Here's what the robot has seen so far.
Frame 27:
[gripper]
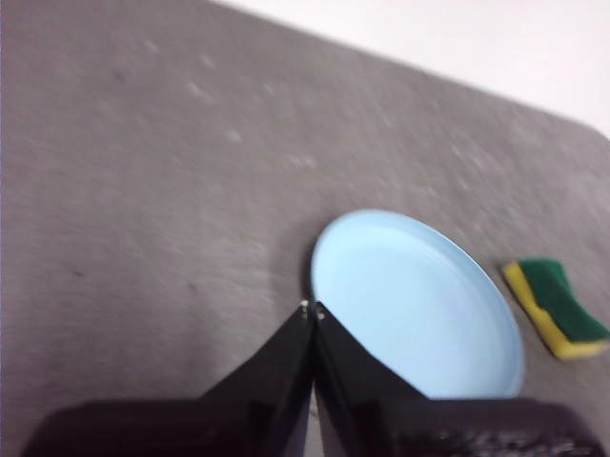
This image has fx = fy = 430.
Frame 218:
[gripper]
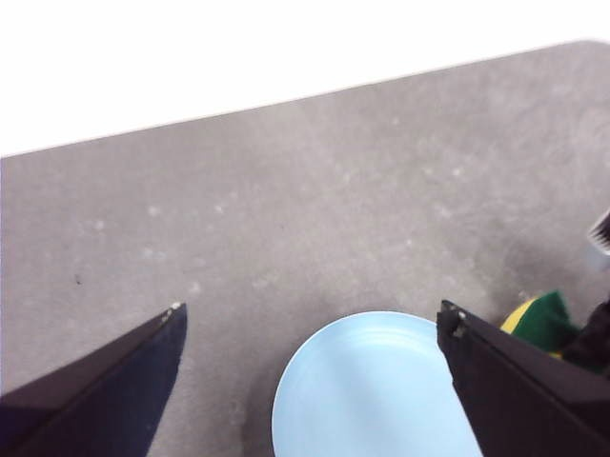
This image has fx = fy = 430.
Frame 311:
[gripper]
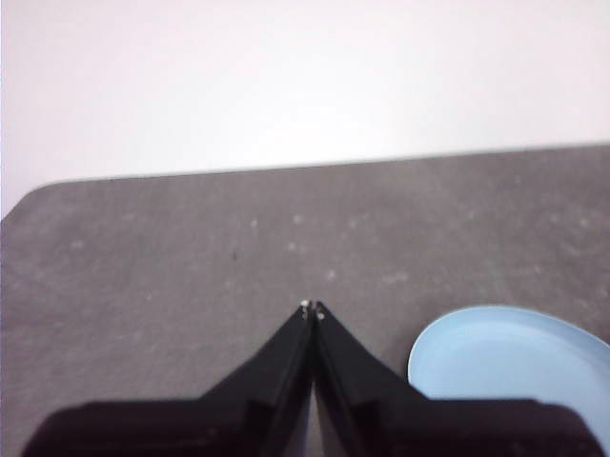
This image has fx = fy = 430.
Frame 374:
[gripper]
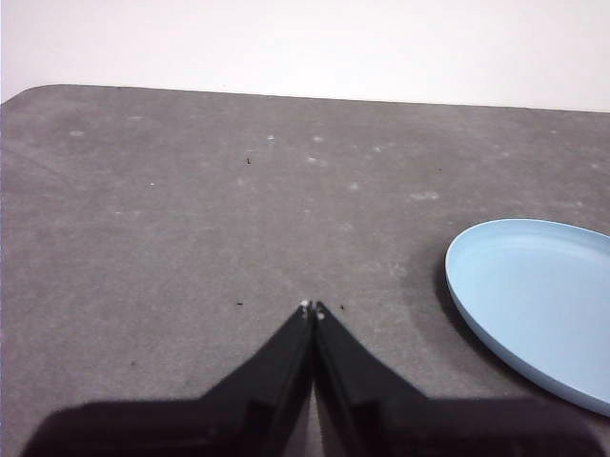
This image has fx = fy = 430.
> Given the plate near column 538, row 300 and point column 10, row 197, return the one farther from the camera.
Point column 10, row 197
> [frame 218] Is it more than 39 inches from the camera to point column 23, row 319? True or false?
False
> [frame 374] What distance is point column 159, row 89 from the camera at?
28.3 inches
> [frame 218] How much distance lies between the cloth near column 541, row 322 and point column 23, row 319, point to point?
19.8 inches
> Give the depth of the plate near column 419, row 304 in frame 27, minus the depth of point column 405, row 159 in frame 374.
-6.4 inches
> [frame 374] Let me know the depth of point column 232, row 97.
28.1 inches
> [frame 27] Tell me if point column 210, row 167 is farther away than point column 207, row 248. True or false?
True
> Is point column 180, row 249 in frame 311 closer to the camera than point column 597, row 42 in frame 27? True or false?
True
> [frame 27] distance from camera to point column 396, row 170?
21.5 inches
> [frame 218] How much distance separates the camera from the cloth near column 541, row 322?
14.8 inches
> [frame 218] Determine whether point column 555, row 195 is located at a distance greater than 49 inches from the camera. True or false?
False
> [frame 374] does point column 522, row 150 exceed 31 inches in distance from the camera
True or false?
False
